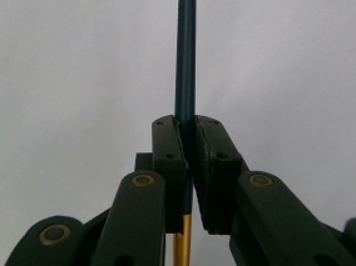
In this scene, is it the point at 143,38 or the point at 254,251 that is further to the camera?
the point at 143,38

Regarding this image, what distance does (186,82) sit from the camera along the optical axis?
3.51 inches

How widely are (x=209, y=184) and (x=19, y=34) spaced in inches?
5.45

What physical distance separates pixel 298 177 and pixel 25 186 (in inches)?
6.16

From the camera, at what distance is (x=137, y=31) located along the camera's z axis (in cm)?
14.8

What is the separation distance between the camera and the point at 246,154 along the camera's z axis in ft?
0.51

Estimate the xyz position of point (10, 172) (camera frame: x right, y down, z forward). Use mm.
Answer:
(-97, 23, 150)

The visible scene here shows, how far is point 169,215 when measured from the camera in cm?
7.5

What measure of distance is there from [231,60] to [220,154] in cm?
9.0

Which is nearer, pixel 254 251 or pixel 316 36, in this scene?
pixel 254 251

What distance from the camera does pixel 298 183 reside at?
0.520 feet

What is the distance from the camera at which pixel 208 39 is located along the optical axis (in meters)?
0.15

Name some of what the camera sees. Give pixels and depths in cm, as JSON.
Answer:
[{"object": "dark blue pencil", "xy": [187, 54], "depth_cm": 8.8}]

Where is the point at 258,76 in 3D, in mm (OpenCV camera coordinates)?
(44, -31, 154)

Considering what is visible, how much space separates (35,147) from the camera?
150 millimetres

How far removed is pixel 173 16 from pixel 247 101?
0.203 feet

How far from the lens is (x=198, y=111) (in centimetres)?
15.3
